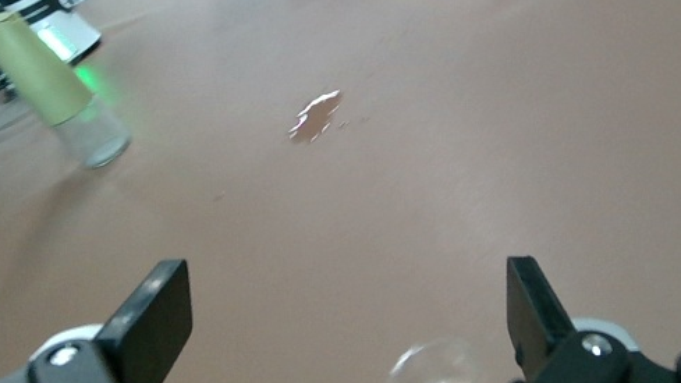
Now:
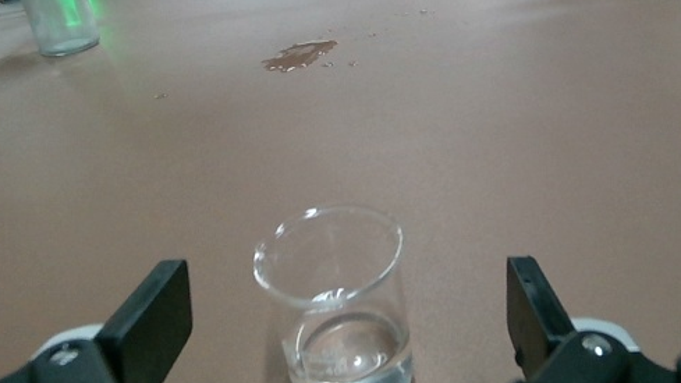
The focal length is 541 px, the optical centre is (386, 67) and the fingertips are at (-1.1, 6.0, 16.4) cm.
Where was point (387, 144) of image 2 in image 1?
[423, 210]
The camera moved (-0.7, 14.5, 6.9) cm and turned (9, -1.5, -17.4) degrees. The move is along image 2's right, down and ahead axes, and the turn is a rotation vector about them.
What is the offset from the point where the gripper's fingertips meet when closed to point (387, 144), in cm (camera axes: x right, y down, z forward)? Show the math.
In image 1: (423, 210)
Lens distortion: small
Without the rotation = (423, 210) rotated by (-9, 1.5, 17.4) degrees = (379, 312)
Parallax in y = 312 - 144 = 168 px
Pixels from centre = 312 - 67 = 245 px
Depth = (focal length · move down - pixels from centre · move ahead) / parallax = (541 · 14.5 - 245 · 6.9) / 168 = (7844.5 - 1690.5) / 168 = 6154 / 168 = 36.6 cm
Right of the camera = (x - centre x) · depth / focal length = (387 - 386) · 36.6 / 541 = 0.1 cm
Down from the camera = (y - centre y) · depth / focal length = (144 - 67) · 36.6 / 541 = 5.2 cm
Offset = (right, down, depth) - fingertips = (0.1, 5.2, 36.6) - (-1.1, 6.0, 16.4) = (1.2, -0.8, 20.2) cm
Between the fingers? no
